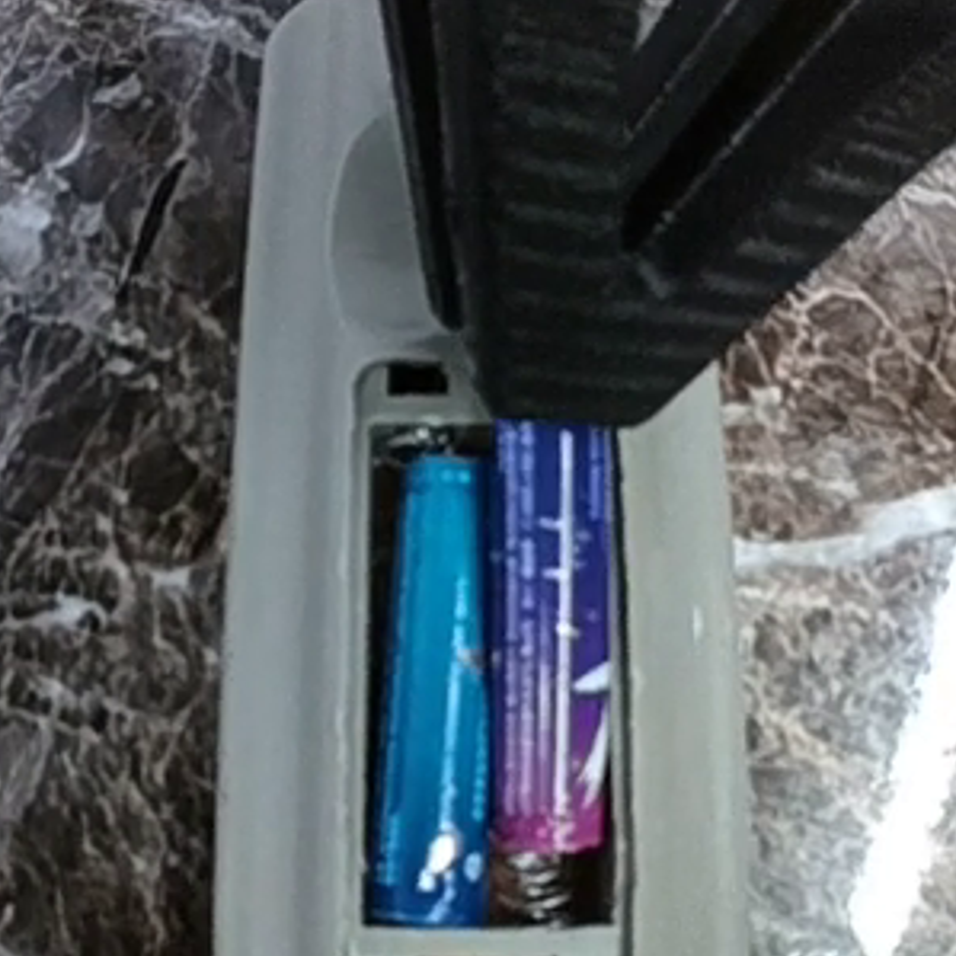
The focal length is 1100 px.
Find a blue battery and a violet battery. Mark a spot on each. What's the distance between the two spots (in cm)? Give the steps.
Blue battery: at (430, 871), depth ≈ 8.8 cm
Violet battery: at (551, 516), depth ≈ 9.6 cm
Gap across the image ≈ 3.2 cm
Depth gap = 9.6 - 8.8 = 0.8 cm
Straight-line distance = √(gap across the image² + depth gap²) = √(3.2² + 0.8²) = 3.3 cm
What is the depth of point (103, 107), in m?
0.140
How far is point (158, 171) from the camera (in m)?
0.136
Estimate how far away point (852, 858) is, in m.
0.105
